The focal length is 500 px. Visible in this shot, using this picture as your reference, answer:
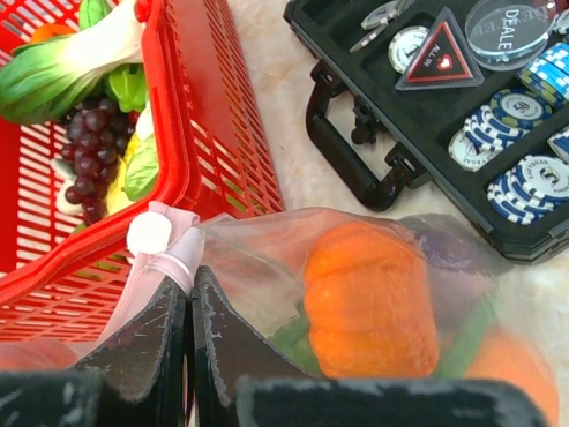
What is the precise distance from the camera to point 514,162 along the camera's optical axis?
371mm

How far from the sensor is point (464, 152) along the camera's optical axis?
402mm

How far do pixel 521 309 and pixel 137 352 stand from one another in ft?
1.175

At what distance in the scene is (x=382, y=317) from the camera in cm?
22.1

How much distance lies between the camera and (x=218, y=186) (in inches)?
12.13

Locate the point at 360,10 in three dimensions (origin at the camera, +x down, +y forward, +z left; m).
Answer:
(-0.190, 0.481, -0.069)

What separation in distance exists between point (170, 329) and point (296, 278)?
125 mm

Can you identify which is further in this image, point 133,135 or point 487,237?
point 133,135

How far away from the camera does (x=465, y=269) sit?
370 millimetres

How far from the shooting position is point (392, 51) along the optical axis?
44.1cm

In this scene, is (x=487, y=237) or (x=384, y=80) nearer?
(x=487, y=237)

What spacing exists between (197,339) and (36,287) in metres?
0.225

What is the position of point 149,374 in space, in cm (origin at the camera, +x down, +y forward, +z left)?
(2.4, 7.1, 2.0)

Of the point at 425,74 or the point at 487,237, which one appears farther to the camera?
the point at 425,74

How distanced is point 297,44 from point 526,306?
13.62 inches

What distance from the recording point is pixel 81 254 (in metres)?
0.264

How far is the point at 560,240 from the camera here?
0.357m
